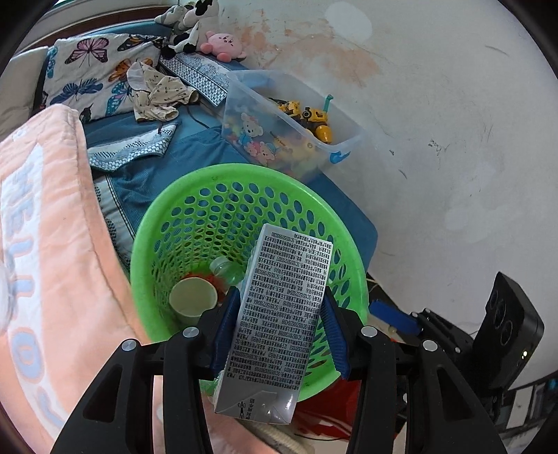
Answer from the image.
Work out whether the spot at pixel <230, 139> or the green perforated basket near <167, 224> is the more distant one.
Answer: The spot at pixel <230, 139>.
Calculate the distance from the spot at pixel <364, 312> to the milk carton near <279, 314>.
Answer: Around 0.182 m.
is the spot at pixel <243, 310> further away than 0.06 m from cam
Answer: Yes.
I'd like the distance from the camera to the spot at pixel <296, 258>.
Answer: Around 0.110 m.
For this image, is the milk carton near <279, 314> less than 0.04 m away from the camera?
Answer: No.
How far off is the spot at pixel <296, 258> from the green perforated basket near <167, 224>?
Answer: Around 0.156 m.
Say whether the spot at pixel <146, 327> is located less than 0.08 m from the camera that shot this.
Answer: No.
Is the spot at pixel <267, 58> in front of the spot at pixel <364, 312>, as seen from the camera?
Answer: No.
